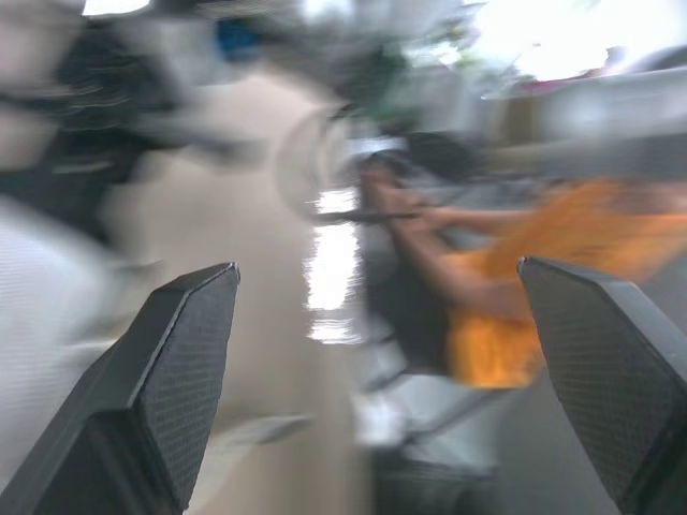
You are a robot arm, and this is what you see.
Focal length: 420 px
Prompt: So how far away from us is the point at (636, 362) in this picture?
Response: 62 mm

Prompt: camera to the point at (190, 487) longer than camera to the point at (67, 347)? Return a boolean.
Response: false

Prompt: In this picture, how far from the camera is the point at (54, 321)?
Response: 144 mm

